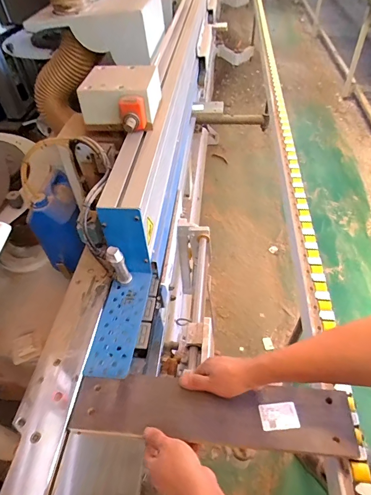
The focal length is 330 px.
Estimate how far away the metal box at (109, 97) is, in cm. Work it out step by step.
Endpoints: (77, 95), (161, 95)
Physical size ≈ 19.3 cm
Size in the image = 161 - 77 = 84 px
Distance = focal length × physical size / size in the image = 330 × 19.3 / 84 = 75.8 cm
